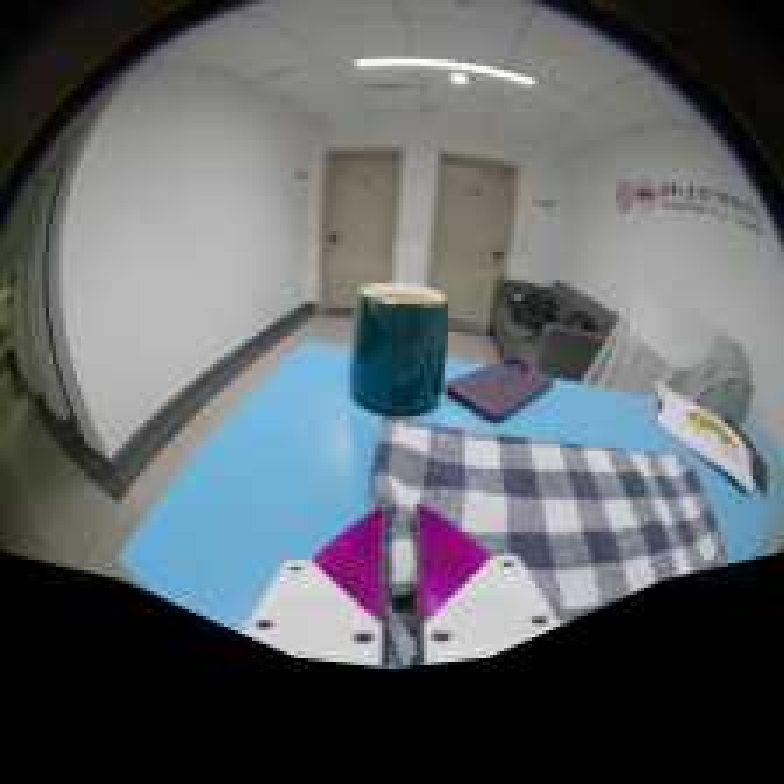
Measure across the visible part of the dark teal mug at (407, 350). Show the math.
True size: about 9.1 cm
Endpoints: (355, 350), (446, 350)
Size in pixels = 446 - 355 = 91 px
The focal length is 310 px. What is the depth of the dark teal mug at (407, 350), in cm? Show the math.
Depth = focal length * true size / size in pixels = 310 * 9.1 / 91 = 31.0 cm
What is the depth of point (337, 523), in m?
0.197
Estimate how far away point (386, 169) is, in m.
2.917
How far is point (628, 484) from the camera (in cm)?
20.8
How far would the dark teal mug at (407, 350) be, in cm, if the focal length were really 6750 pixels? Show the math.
Depth = focal length * true size / size in pixels = 6750 * 9.1 / 91 = 675.0 cm
